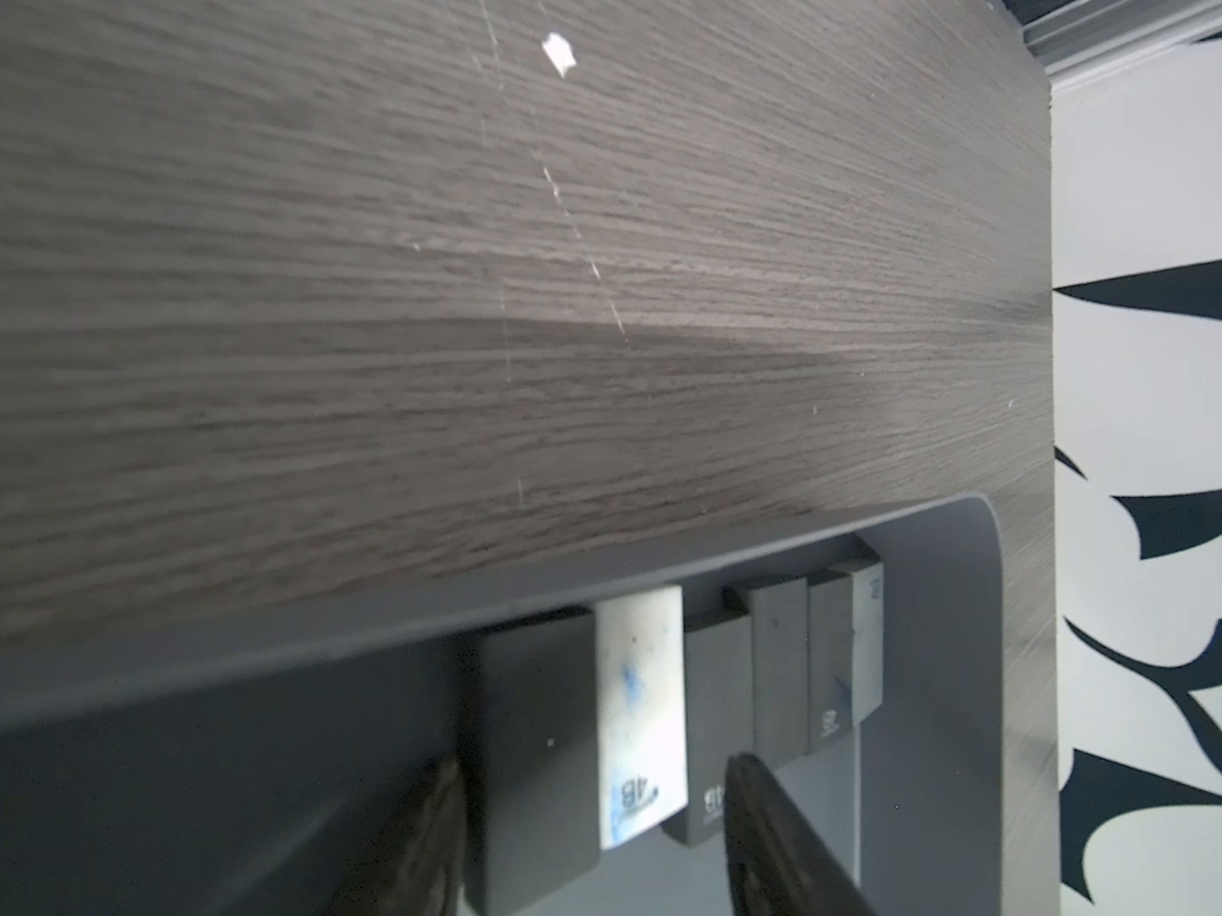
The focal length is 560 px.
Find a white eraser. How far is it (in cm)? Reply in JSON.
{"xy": [639, 623], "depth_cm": 11.0}
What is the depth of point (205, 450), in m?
0.075
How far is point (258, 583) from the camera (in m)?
0.080
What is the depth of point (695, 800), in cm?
12.2
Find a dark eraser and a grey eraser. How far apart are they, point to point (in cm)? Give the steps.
Dark eraser: at (717, 636), depth ≈ 12.6 cm
Grey eraser: at (774, 602), depth ≈ 14.1 cm
Offset in the image plane ≈ 1.8 cm
Depth offset = 14.1 − 12.6 = 1.5 cm
Total distance = √(offset in the image plane² + depth offset²) = √(1.8² + 1.5²) = 2.3 cm
